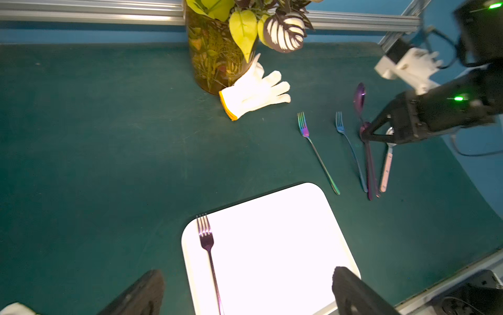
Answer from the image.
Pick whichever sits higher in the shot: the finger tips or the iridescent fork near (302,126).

the iridescent fork near (302,126)

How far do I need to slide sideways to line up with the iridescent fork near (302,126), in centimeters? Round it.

right by 14 cm

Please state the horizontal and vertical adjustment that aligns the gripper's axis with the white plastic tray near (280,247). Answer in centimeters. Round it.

right by 6 cm / down by 19 cm

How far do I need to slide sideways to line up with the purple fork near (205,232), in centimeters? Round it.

left by 8 cm

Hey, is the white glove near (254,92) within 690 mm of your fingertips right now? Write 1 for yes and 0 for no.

1

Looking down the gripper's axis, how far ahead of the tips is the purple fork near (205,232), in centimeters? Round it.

17 cm

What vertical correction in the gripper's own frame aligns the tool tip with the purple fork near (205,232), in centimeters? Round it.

down by 15 cm

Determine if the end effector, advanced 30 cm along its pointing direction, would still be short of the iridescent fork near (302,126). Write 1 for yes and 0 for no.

1

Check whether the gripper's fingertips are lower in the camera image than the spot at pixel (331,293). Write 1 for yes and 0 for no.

0

